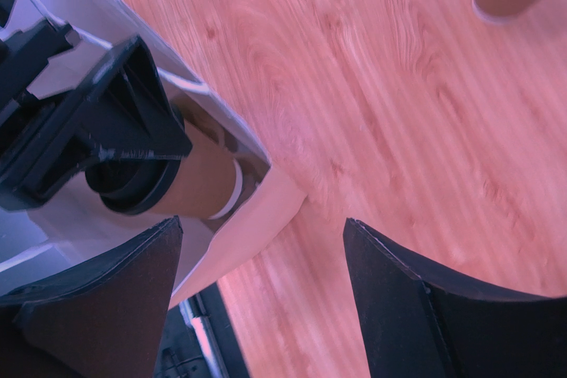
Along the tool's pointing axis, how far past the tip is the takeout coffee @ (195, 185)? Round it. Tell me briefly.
The approach-axis offset between the TCP and the takeout coffee @ (195, 185) is 8 cm.
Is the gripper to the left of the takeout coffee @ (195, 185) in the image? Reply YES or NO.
NO
